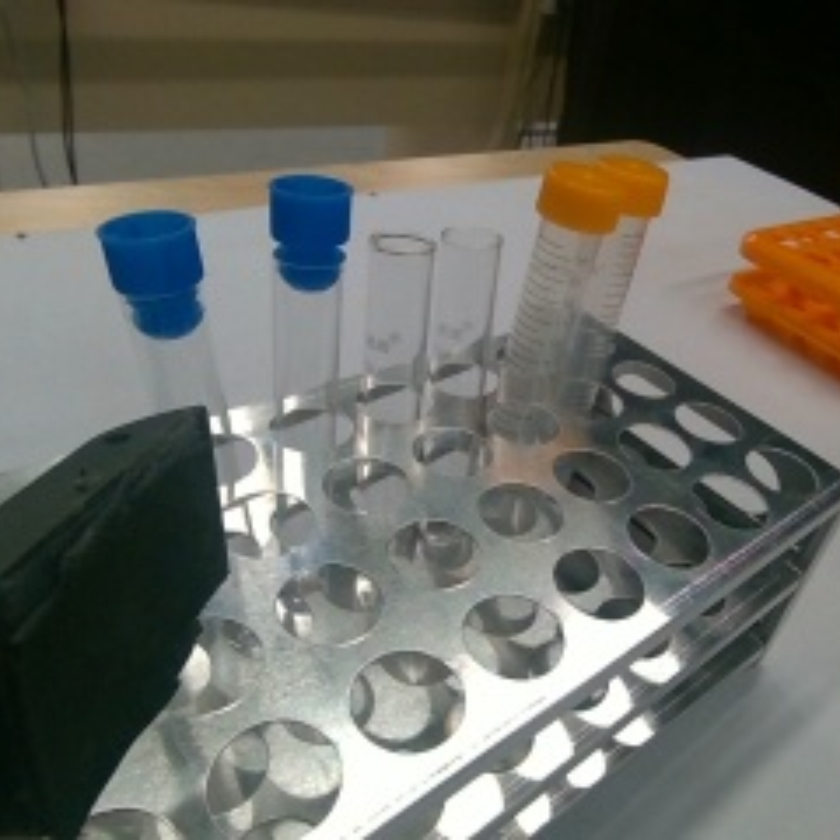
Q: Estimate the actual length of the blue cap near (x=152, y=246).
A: About 23 mm
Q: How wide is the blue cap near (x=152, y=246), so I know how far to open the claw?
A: About 14 mm
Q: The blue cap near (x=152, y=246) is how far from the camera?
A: About 126 mm
